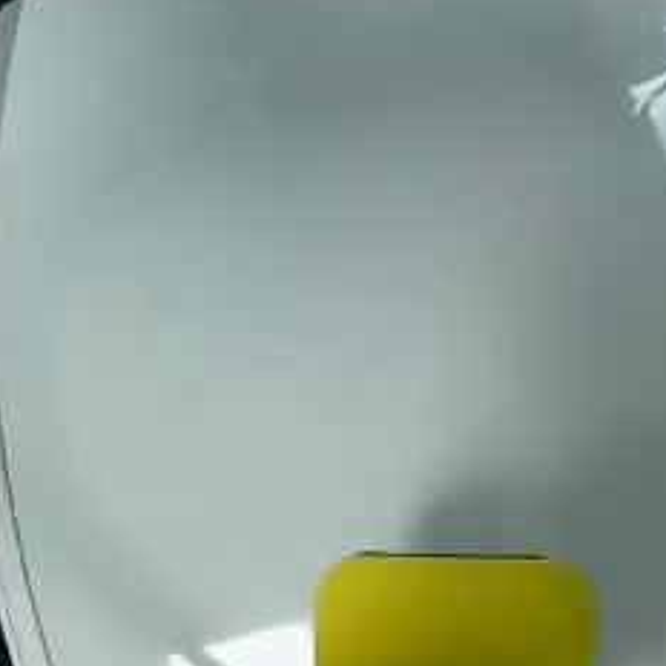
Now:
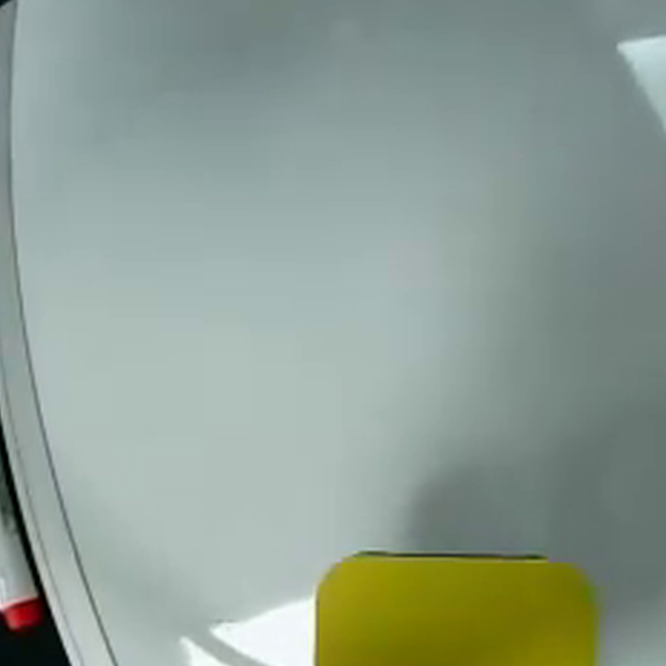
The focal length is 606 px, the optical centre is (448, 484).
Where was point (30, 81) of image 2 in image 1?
[24, 68]
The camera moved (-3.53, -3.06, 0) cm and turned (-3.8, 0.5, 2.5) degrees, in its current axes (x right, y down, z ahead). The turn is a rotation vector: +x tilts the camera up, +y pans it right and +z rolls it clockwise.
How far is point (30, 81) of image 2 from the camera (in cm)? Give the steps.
Same point in image 1: (24, 68)
Lens distortion: too large to triangulate
Depth by eye ≈ 16.9 cm
